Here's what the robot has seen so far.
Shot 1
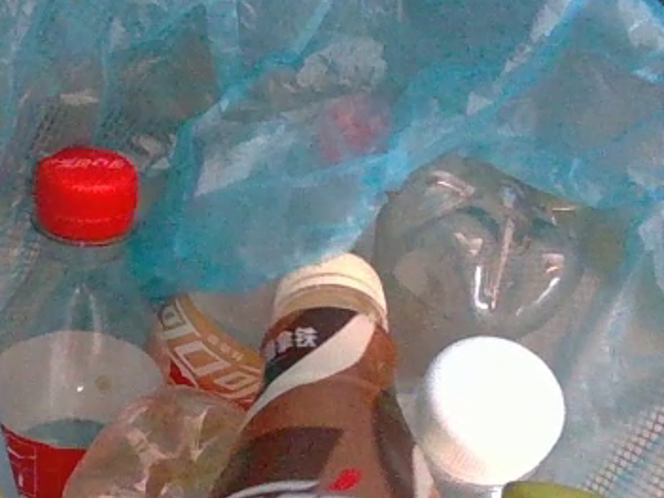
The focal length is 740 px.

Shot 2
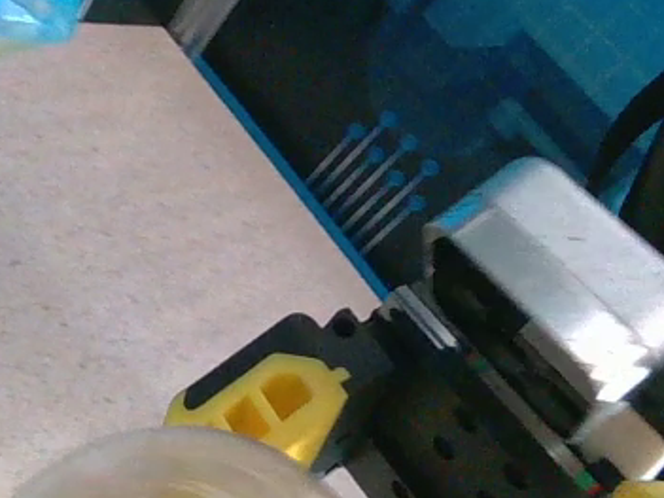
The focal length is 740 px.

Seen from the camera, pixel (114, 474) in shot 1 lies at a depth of 19.7 centimeters.
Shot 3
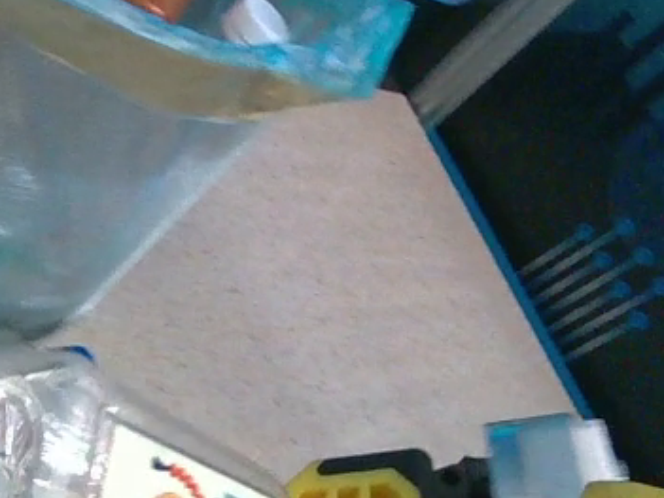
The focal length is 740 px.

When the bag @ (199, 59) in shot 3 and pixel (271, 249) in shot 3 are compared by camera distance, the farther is pixel (271, 249) in shot 3.
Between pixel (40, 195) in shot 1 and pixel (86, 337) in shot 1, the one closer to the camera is pixel (40, 195) in shot 1.
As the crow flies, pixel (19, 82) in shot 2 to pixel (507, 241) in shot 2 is 65.6 centimeters.
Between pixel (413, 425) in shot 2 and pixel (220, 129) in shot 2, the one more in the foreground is pixel (413, 425) in shot 2.
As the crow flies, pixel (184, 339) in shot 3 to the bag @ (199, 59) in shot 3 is 32.8 centimeters.
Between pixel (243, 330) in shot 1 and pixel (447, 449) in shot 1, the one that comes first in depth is pixel (447, 449) in shot 1.
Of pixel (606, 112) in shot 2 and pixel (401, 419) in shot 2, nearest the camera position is pixel (401, 419) in shot 2.
